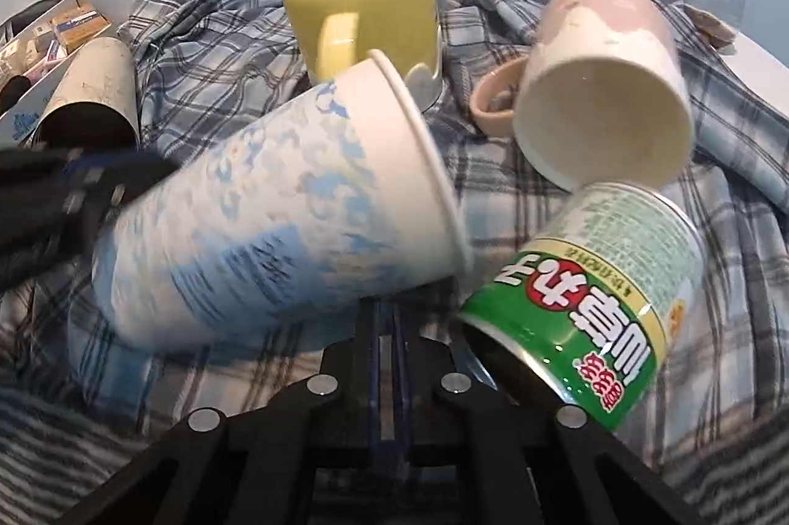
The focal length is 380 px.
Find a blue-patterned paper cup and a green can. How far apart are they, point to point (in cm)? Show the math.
Blue-patterned paper cup: pixel (326, 205), depth ≈ 9.9 cm
Green can: pixel (590, 307), depth ≈ 8.3 cm
Offset across the image ≈ 7.2 cm
Depth offset = 9.9 - 8.3 = 1.6 cm
Total distance = sqrt(offset across the image^2 + depth offset^2) = sqrt(7.2^2 + 1.6^2) = 7.4 cm
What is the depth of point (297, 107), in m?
0.110
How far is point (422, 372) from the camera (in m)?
0.086
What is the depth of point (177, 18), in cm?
33.6
